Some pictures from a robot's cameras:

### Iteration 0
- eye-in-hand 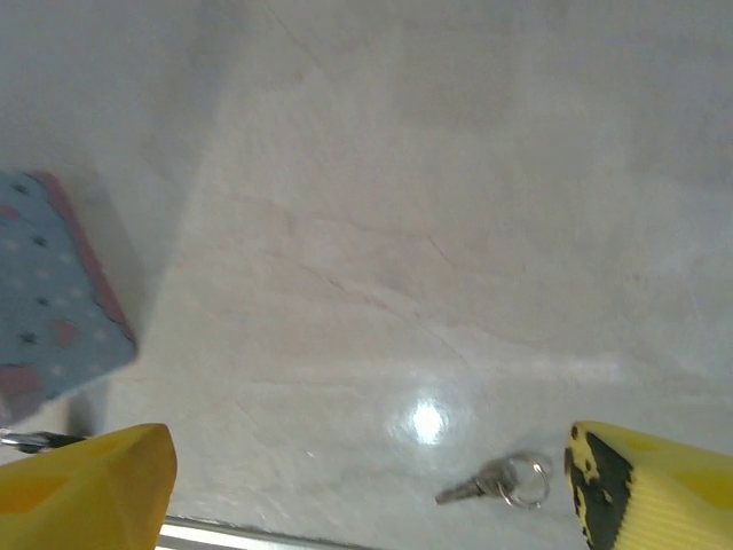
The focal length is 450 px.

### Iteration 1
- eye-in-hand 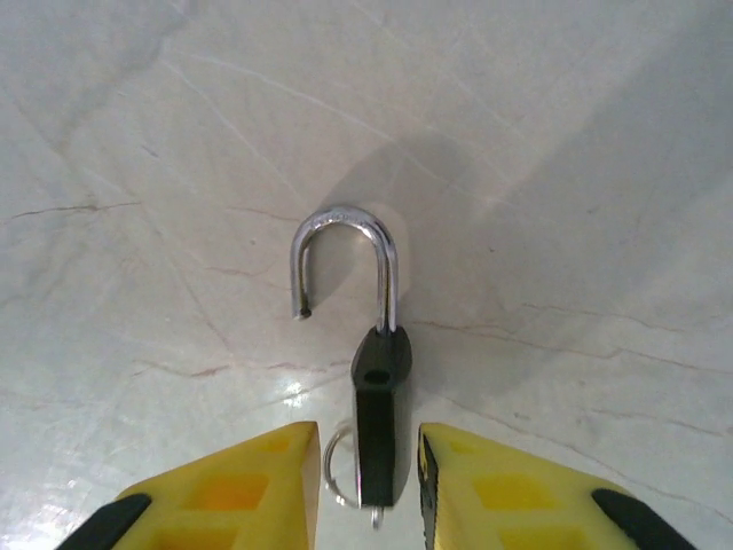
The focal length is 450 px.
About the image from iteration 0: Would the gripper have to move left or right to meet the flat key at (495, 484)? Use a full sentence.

Aligning the TCP with the flat key at (495, 484) requires a shift to the right.

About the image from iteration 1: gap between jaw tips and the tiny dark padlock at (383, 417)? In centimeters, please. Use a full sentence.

From the end effector fingertips to the tiny dark padlock at (383, 417) it is 1 cm.

